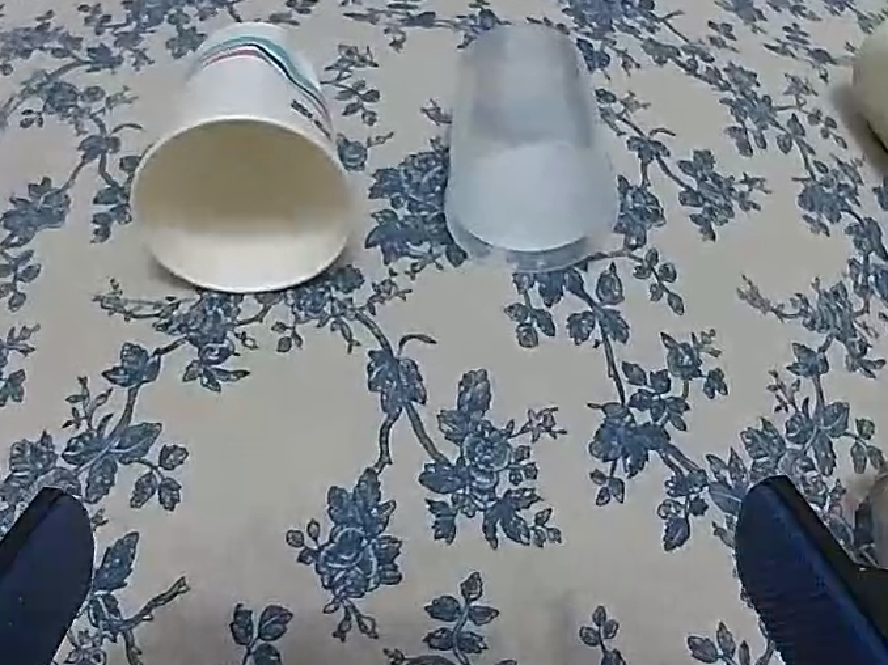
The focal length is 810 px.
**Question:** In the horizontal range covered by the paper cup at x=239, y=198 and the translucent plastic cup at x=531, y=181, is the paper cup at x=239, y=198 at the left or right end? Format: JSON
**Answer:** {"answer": "left"}

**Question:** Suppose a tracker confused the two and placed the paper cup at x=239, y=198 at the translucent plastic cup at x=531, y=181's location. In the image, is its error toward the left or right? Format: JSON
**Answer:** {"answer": "right"}

